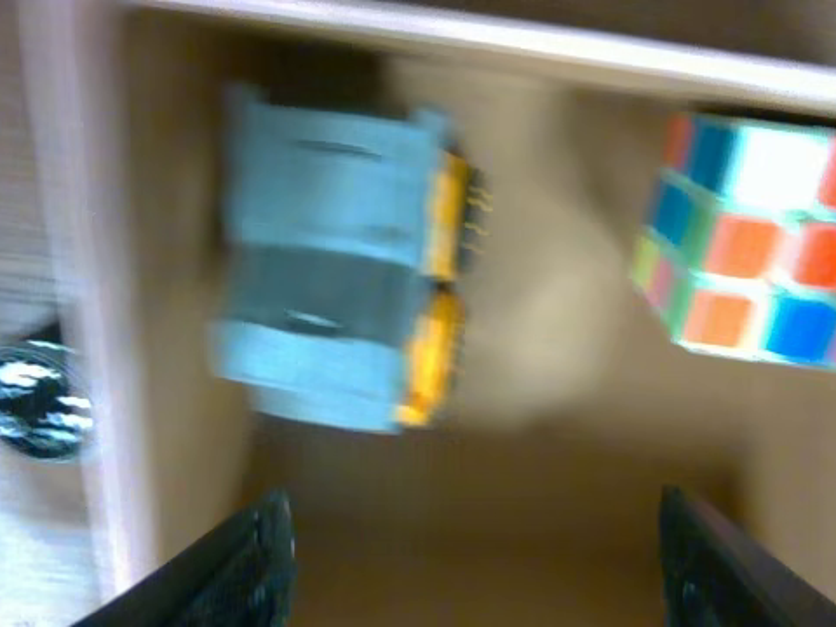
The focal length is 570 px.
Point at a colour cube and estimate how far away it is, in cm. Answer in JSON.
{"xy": [810, 216], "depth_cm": 13.3}
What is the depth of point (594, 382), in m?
0.215
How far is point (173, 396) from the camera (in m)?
0.138
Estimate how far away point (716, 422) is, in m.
0.217
